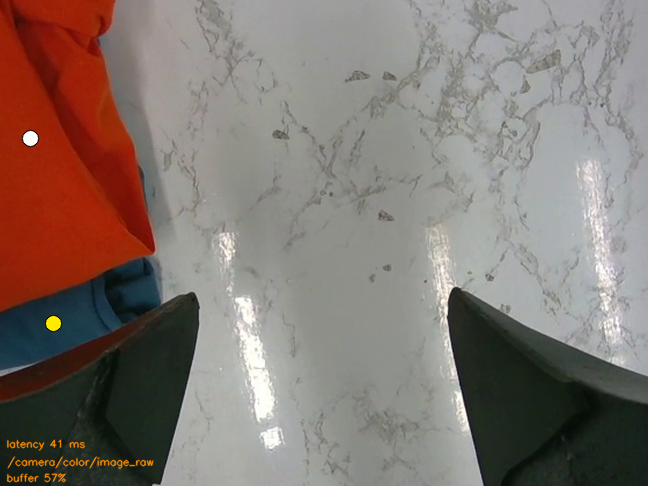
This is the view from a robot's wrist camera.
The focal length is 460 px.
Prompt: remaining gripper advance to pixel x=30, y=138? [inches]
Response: 3.6 inches

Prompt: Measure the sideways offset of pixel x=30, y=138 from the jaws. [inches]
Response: 5.4 inches left

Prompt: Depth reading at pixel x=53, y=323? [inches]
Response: 9.9 inches

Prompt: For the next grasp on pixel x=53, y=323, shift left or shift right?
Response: left

